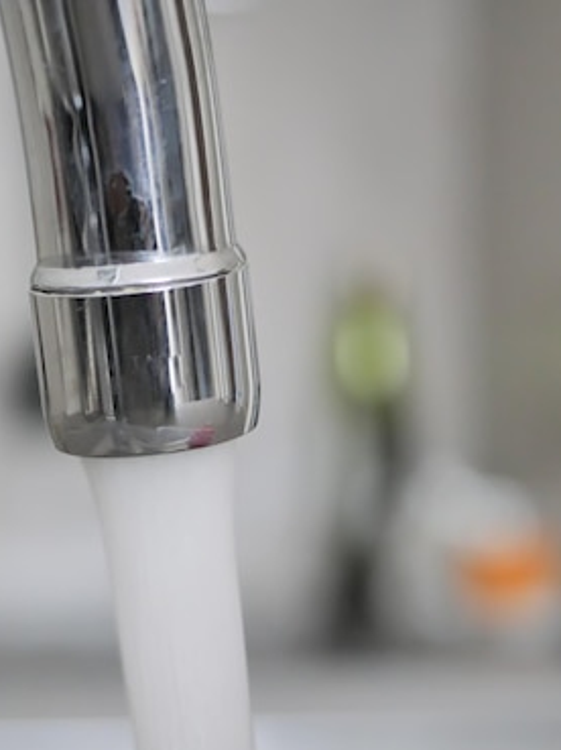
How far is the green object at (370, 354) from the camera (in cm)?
162.7
